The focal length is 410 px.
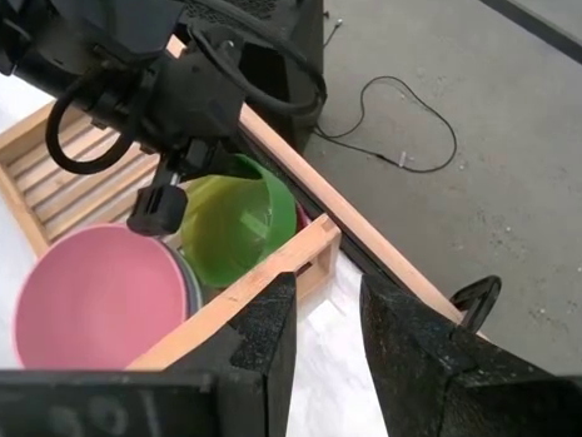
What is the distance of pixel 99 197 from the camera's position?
1.645 feet

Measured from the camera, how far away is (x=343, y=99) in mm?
1515

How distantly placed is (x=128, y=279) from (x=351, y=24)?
1.594m

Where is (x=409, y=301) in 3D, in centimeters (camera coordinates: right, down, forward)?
(2.5, 1.8, 8.6)

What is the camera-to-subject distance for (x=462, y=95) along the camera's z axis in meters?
1.500

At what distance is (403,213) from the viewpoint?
1.345 m

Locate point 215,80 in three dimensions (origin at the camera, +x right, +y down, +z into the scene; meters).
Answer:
(-0.052, -0.096, 0.284)

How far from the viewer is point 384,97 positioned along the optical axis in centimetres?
151.2

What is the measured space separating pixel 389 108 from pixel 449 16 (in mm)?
529

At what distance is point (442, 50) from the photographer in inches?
62.32

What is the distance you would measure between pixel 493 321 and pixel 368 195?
0.543 meters

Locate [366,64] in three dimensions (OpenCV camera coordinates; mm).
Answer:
(292, -597, 1573)

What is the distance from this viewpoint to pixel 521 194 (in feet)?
4.428

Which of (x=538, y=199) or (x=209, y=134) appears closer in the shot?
(x=209, y=134)

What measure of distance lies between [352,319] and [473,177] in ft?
3.680

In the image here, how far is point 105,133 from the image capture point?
1.743 feet

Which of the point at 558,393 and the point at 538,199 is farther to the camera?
the point at 538,199

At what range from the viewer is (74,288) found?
0.360 m

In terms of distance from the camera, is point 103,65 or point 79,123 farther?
point 79,123

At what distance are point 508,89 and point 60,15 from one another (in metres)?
1.637

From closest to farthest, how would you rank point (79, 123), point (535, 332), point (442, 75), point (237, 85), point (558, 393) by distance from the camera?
1. point (558, 393)
2. point (237, 85)
3. point (79, 123)
4. point (535, 332)
5. point (442, 75)

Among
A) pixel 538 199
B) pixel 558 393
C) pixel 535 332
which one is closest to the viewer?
pixel 558 393

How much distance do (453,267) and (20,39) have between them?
4.150ft
